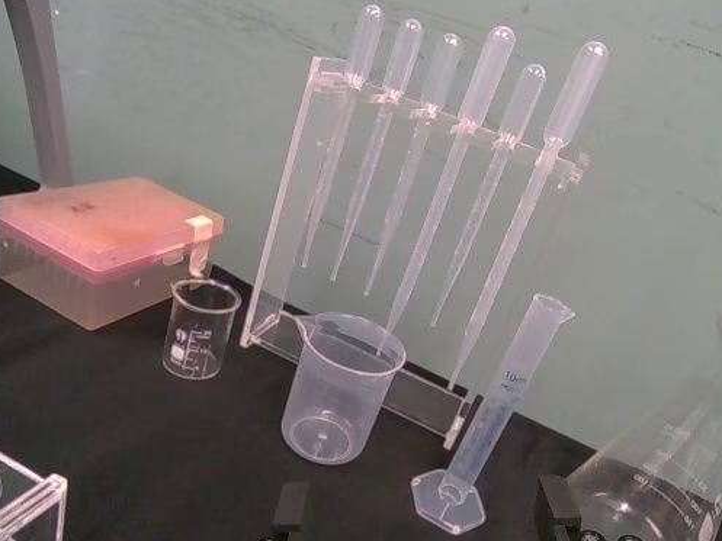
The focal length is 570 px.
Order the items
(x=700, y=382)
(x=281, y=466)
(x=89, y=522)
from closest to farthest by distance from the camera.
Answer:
1. (x=89, y=522)
2. (x=700, y=382)
3. (x=281, y=466)

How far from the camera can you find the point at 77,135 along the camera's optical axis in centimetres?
82.1

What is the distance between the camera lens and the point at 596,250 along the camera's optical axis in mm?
589

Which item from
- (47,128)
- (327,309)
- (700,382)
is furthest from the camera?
(327,309)

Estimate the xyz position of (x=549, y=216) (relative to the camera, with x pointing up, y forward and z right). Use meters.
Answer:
(0.056, 0.588, 0.196)

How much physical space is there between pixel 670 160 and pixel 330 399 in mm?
437

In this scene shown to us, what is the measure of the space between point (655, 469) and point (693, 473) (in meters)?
0.017

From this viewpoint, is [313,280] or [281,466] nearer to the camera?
[281,466]

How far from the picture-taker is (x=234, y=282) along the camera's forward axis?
1.486 feet

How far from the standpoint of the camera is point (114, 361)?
0.331m

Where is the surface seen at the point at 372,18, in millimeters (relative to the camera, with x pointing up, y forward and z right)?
(132, 305, 6)

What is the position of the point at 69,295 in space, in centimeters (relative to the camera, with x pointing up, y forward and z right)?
(-1.5, 34.6, -17.3)

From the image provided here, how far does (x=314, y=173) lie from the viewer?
1.148 feet

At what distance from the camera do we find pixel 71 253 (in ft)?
1.097

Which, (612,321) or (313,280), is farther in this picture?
(313,280)

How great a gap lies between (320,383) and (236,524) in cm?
7.6

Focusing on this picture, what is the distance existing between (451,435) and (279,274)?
0.493 feet

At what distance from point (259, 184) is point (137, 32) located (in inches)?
9.47

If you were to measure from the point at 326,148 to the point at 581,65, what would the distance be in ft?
0.481

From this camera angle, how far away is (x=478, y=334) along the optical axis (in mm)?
337

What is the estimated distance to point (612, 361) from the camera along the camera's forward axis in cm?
61.1

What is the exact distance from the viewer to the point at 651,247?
0.567 metres

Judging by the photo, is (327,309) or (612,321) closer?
(612,321)
